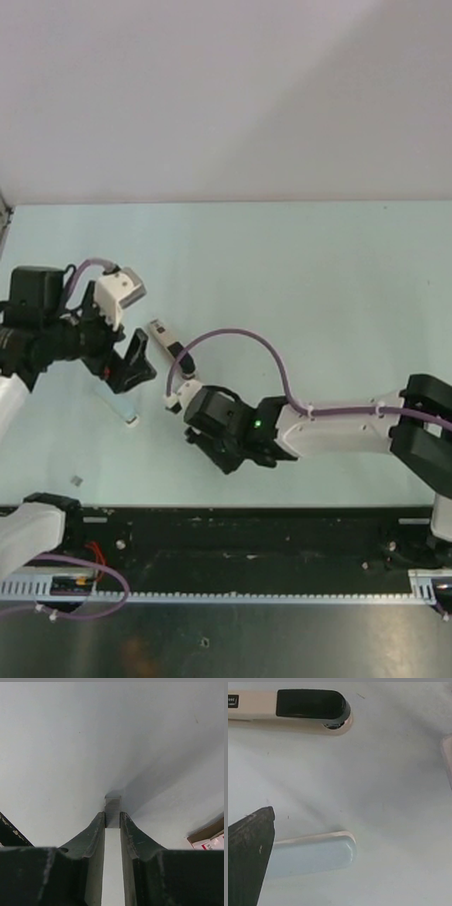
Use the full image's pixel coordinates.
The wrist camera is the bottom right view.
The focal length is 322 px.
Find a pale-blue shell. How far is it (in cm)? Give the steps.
Location: (310, 854)
Opposite edges: (306, 836), (312, 873)
Apparent span = √((312 − 306)² + (873 − 836)²) = 37 px
True span ≈ 3.6 cm
Distance = focal length × true span ÷ apparent span = 322 × 3.6 ÷ 37 = 31.3 cm
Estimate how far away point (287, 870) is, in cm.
29.7
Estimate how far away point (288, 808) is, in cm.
33.4
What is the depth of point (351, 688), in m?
0.349
